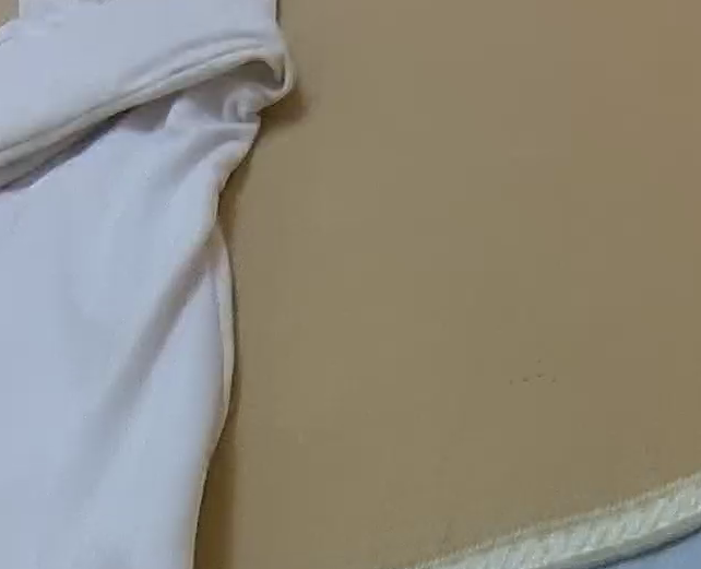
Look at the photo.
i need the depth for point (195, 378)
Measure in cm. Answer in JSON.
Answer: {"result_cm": 24.7}
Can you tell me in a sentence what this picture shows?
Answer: A piece of white fabric with folds lies on a plain tan surface that has a pale, patterned edge.
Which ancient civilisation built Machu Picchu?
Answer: The Inca
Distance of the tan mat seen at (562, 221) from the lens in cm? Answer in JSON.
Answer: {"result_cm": 29.1}
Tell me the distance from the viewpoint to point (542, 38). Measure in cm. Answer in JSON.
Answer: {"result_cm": 37.5}
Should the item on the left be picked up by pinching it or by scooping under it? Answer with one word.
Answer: Pinching
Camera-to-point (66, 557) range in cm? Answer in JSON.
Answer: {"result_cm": 21.7}
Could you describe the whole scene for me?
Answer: White cloth, folded over near the top, takes up the left side of the view. The rest is mostly a smooth tan surface with a few tiny dark specks. A cream-coloured trim curves along its edge at the lower right, with a bit of pale blue beyond it.
